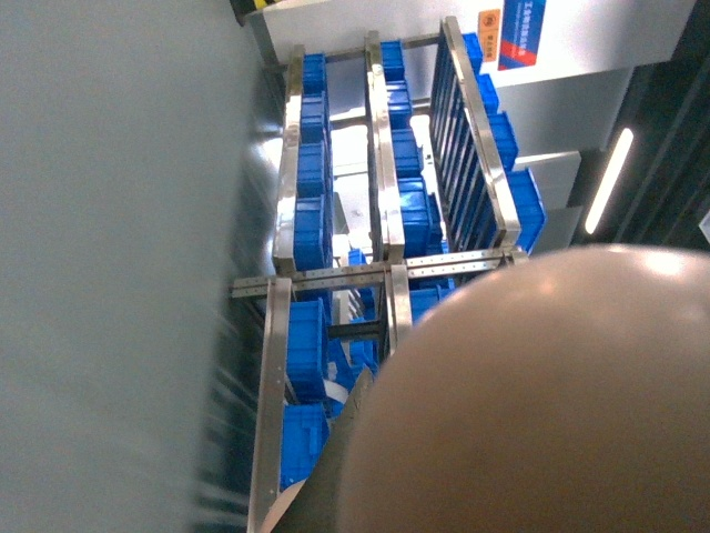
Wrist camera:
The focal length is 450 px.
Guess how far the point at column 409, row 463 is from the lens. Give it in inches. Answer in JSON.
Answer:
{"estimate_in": 2.5}
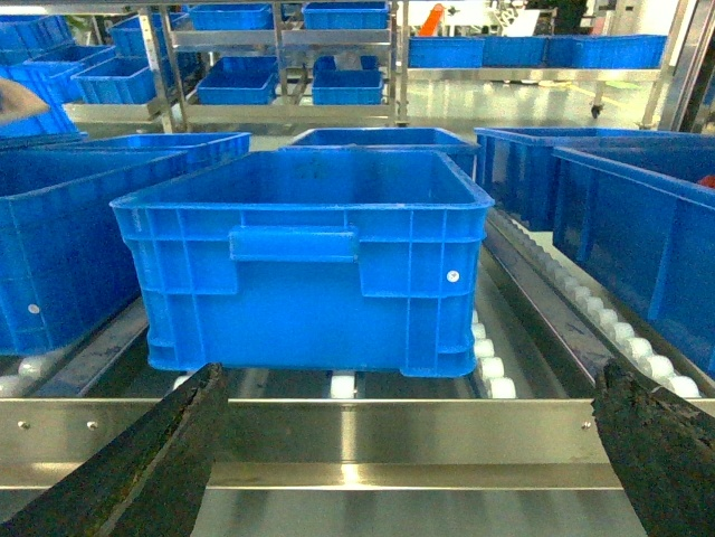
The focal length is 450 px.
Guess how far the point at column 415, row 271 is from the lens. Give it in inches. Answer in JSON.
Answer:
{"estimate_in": 14.7}
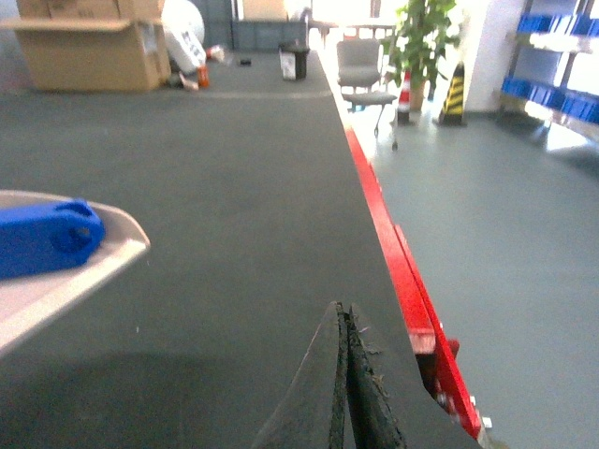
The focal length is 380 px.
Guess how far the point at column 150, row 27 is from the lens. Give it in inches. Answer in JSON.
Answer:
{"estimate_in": 57.0}
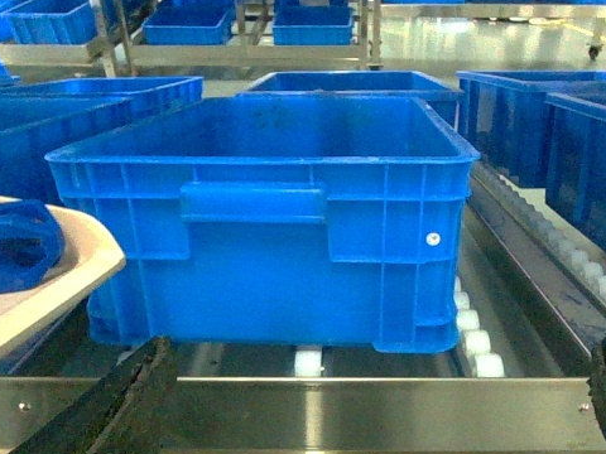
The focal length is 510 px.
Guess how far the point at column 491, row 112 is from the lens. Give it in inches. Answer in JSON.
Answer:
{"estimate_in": 36.9}
